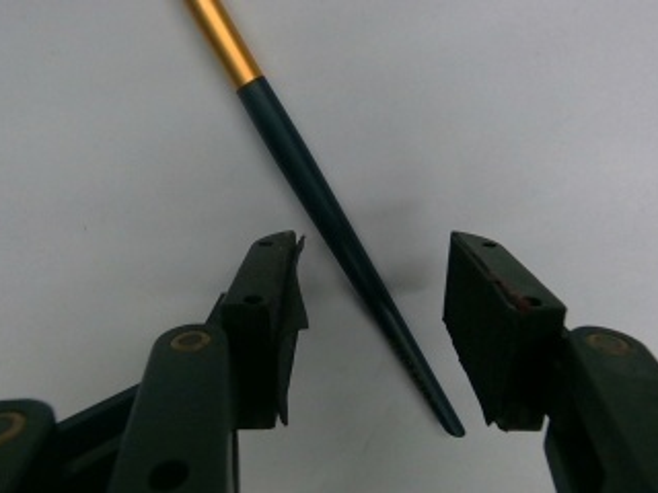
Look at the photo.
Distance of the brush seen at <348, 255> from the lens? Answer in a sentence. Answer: From the lens, the brush seen at <348, 255> is about 0.113 meters away.
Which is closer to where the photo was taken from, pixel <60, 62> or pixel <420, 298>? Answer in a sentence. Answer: Looking at pixel <60, 62> and pixel <420, 298>, what sits nearer the lens is pixel <60, 62>.
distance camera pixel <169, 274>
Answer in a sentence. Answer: From the viewpoint of this photo, pixel <169, 274> is 0.111 meters away.
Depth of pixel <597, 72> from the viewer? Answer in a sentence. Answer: The camera sees pixel <597, 72> at a depth of 0.112 meters.
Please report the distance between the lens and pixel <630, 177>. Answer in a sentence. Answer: The depth of pixel <630, 177> is 0.119 meters.
